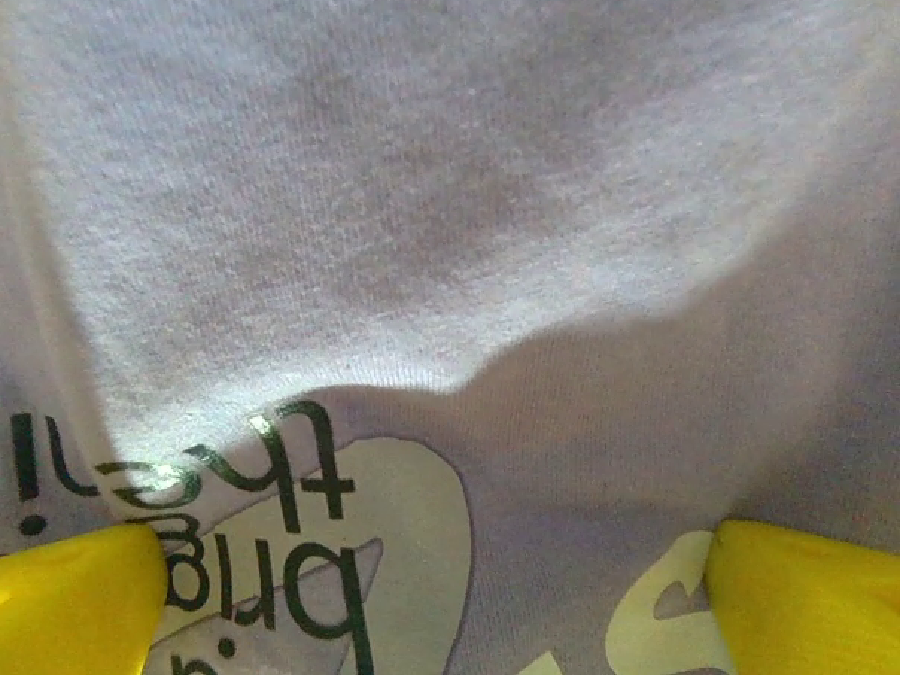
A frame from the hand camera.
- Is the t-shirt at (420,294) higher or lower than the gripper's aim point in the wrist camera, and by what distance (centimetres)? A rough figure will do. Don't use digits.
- Four centimetres up
